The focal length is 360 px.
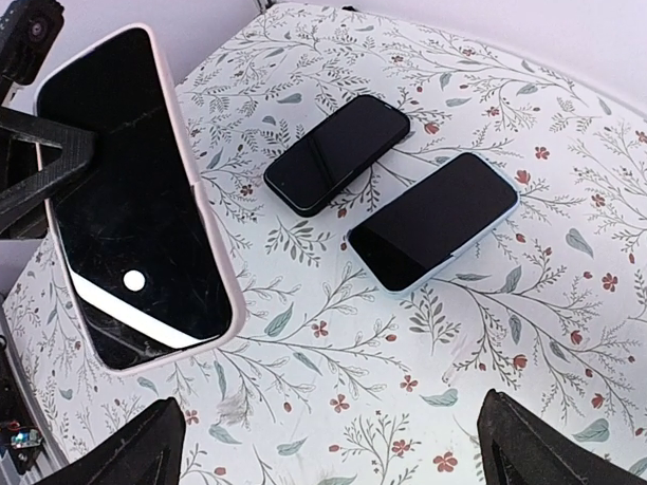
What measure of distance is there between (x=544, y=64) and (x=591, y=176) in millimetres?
180

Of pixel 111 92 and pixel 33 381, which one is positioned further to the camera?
pixel 33 381

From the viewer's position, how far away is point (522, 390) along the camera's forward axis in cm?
22.7

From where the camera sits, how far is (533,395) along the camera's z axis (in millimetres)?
223

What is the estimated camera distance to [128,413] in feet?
0.952

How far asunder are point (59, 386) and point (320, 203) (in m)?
0.367

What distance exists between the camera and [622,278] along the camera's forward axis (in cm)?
23.7

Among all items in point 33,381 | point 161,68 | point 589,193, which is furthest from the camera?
point 33,381

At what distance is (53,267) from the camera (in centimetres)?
40.2

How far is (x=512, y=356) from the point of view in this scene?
240 millimetres

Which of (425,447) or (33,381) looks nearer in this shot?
(425,447)

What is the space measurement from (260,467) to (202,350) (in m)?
0.182

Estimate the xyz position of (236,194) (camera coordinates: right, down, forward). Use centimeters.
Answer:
(-9.1, -5.0, 36.8)

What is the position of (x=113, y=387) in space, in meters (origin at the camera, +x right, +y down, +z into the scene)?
(-0.214, 0.148, 0.306)

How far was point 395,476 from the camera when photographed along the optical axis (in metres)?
0.224

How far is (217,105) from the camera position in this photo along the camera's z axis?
44.6 centimetres

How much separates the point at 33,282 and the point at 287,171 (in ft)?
1.338

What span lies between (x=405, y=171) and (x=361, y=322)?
0.148 m

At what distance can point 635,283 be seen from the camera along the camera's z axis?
231mm

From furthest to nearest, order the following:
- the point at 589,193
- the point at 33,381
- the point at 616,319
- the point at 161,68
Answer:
the point at 33,381
the point at 589,193
the point at 616,319
the point at 161,68

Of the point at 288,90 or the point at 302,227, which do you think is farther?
the point at 288,90

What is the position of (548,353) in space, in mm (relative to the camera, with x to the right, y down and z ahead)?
(173, 86, 233)

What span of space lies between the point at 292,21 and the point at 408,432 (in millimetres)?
573
